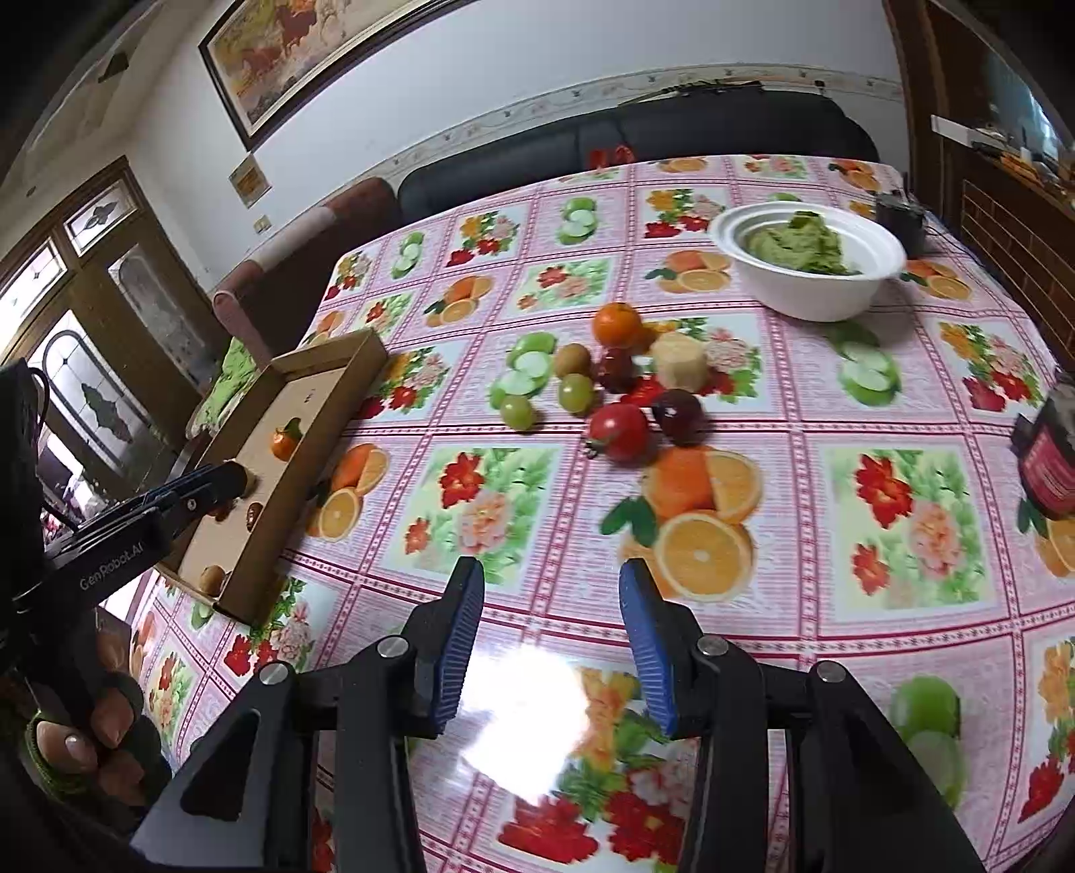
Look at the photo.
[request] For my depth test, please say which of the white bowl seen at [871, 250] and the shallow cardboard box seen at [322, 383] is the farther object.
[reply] the shallow cardboard box
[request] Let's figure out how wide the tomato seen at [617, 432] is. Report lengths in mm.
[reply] 33 mm
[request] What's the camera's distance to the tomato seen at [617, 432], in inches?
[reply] 8.4 in
